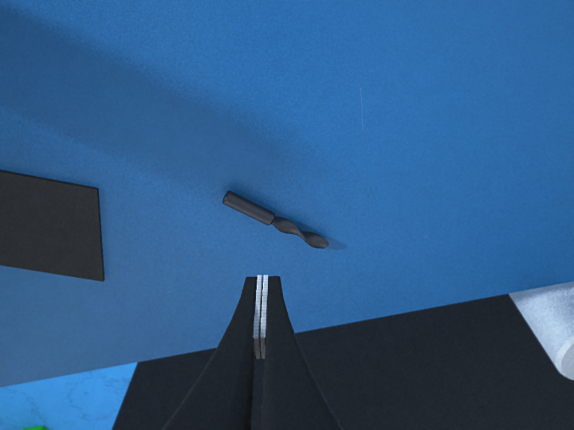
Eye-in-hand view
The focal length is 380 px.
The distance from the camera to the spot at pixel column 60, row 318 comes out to 33.1 cm.
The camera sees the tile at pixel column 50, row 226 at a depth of 27.3 cm.
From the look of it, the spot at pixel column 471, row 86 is 21.7 cm from the camera.
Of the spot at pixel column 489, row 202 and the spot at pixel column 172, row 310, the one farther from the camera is the spot at pixel column 172, row 310.
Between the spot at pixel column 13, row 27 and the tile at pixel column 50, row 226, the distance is 13.1 cm.
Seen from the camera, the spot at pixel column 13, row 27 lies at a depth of 20.3 cm.
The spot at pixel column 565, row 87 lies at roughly 21.7 cm from the camera.
